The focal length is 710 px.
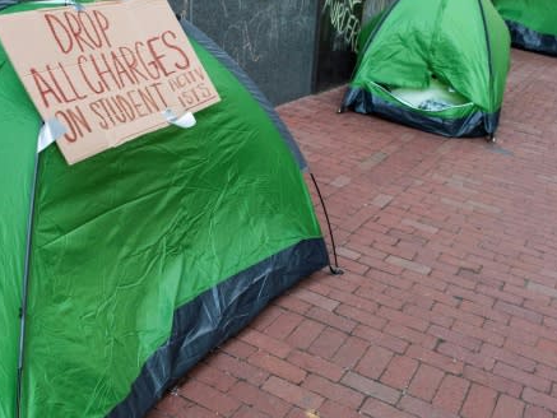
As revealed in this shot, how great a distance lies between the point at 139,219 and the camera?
3.30 m

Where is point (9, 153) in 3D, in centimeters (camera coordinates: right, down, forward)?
(-112, -23, 289)

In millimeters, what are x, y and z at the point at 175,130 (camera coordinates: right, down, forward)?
(-515, -391, 3494)

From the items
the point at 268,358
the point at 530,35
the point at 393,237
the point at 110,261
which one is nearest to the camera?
the point at 110,261

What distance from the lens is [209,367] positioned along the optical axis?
364cm

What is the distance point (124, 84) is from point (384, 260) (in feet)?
7.55

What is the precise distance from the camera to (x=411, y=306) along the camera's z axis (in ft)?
14.3

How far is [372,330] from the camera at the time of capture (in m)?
4.09

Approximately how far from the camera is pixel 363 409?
3493 mm

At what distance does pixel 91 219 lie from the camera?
307cm

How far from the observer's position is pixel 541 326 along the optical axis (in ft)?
14.2

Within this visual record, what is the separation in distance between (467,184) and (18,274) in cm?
444

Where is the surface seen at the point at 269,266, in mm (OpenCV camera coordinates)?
(-53, 332, 4070)

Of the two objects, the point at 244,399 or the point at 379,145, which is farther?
the point at 379,145

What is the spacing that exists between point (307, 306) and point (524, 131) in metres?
4.65

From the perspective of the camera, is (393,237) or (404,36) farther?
(404,36)

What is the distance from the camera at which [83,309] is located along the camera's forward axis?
2967 millimetres

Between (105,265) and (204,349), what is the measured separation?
78 cm

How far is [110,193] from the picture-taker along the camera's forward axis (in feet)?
10.4

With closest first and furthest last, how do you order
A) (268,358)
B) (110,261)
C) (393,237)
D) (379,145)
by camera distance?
(110,261) → (268,358) → (393,237) → (379,145)

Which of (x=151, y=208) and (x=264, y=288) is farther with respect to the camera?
(x=264, y=288)

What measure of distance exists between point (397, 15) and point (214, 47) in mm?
3802

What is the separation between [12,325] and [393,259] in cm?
283
